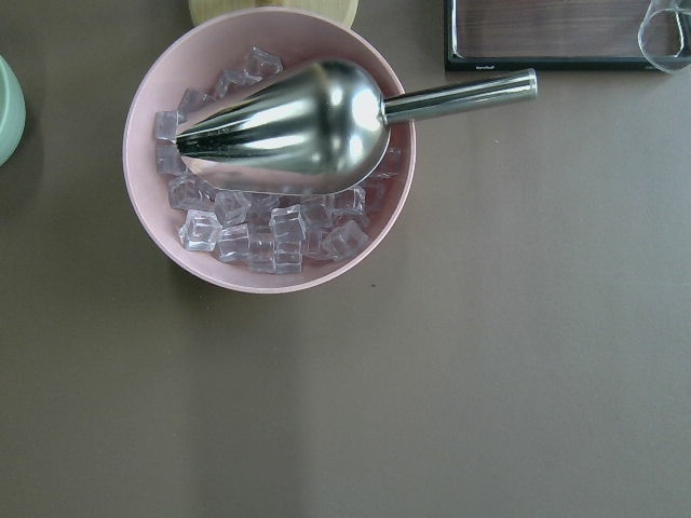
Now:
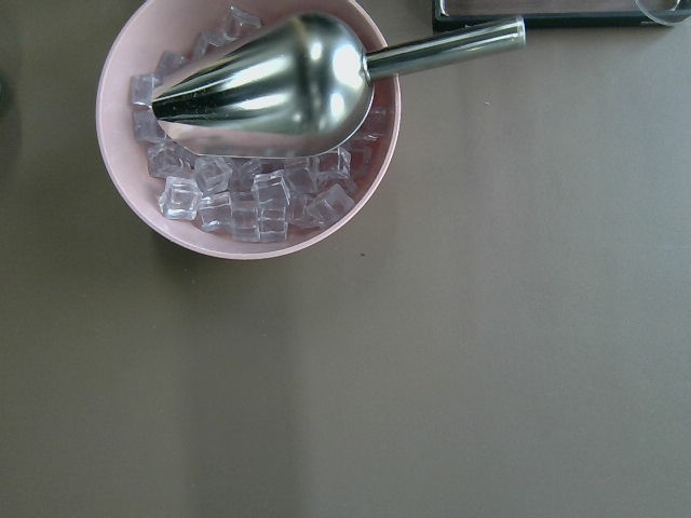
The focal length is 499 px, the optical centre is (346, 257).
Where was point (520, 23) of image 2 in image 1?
[533, 76]
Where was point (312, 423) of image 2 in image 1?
[320, 451]
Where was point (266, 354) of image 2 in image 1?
[276, 381]
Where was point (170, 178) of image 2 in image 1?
[191, 211]
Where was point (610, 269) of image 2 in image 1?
[613, 305]
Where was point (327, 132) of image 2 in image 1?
[345, 172]
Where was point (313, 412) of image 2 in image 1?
[322, 440]
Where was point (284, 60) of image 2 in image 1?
[305, 104]
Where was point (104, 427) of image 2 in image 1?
[115, 451]
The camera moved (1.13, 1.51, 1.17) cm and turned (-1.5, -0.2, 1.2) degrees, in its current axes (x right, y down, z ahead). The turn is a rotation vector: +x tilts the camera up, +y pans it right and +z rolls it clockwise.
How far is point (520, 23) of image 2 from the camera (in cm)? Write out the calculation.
Same point in image 1: (533, 76)
Lens distortion: small
Corrected for the turn = (533, 76) rotated by (1.5, 0.2, -1.2) degrees = (533, 57)
Shift in y = 57 − 23 = 34 px
Pixels from centre = 57 − 257 = -200 px
Depth = (focal length × move down − pixels from centre × move ahead) ÷ shift = (499 × 1.51 − (-200) × 1.17) ÷ 34 = (753.49 − (-234)) ÷ 34 = 987.49 ÷ 34 = 29.0 cm
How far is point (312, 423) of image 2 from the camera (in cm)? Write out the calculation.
Same point in image 1: (320, 451)
Lens distortion: small
Corrected for the turn = (320, 451) rotated by (1.5, 0.2, -1.2) degrees = (326, 437)
Shift in x = 326 − 312 = 14 px
Pixels from centre = 326 − 346 = -20 px
Depth = (focal length × move right − pixels from centre × move ahead) ÷ shift = (499 × 1.13 − (-20) × 1.17) ÷ 14 = (563.87 − (-23.4)) ÷ 14 = 587.27 ÷ 14 = 41.9 cm
